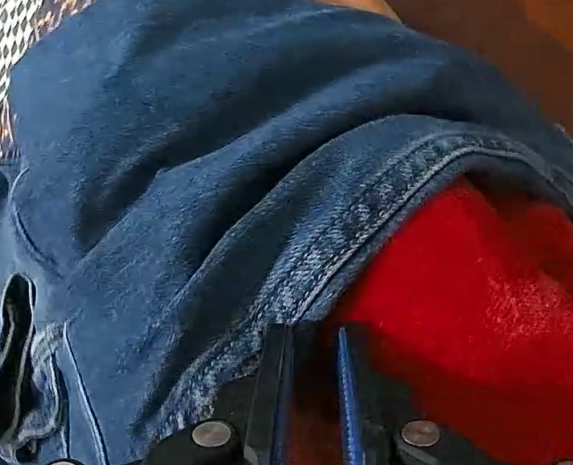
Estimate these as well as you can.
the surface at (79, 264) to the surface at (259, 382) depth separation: 5.3 centimetres.
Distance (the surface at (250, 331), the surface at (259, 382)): 2.8 centimetres.
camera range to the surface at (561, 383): 9.3 centimetres.
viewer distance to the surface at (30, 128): 16.9 centimetres.
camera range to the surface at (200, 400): 11.9 centimetres.
